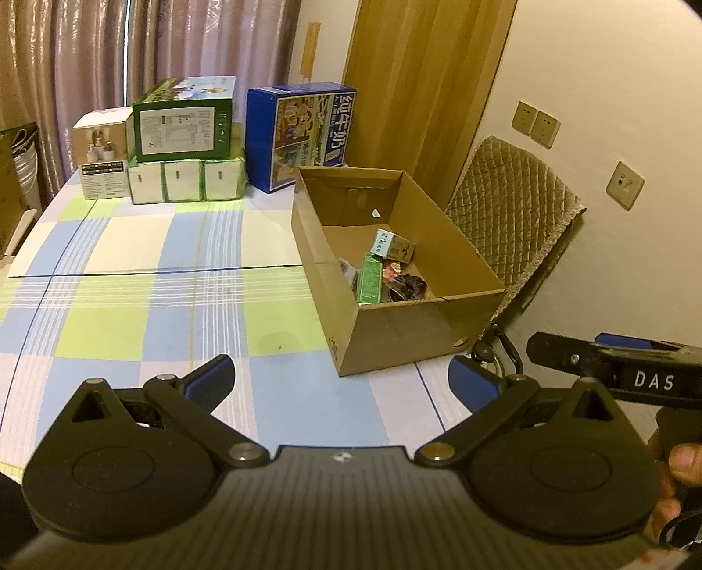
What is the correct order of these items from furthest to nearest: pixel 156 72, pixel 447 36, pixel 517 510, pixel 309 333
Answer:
pixel 156 72
pixel 447 36
pixel 309 333
pixel 517 510

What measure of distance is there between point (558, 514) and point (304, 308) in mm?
468

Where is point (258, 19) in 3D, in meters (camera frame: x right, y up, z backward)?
(-0.400, 1.231, -1.158)

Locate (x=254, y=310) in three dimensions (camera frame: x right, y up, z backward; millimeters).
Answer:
(-130, -46, -470)

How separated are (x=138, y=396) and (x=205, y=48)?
1.633 metres

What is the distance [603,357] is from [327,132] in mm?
771

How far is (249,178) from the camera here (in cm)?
72.4

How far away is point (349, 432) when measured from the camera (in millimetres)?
356

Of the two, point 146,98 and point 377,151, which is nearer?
point 146,98

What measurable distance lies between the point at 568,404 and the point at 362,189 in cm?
58.8

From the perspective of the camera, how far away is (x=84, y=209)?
1.820 feet

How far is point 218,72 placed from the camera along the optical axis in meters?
1.252

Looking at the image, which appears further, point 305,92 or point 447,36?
point 447,36

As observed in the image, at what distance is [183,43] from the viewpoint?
1103 millimetres

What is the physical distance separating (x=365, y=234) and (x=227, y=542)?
2.113ft

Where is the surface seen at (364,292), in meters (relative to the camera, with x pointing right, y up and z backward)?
(0.030, -0.018, -0.451)

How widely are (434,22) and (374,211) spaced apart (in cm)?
61.3

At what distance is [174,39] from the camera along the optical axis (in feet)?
3.493

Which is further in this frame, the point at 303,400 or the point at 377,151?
the point at 377,151

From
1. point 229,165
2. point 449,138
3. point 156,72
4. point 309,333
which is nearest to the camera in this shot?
point 309,333

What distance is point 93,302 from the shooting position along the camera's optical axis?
407mm

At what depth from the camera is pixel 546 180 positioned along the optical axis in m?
0.718

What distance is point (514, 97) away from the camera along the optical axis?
0.810 meters
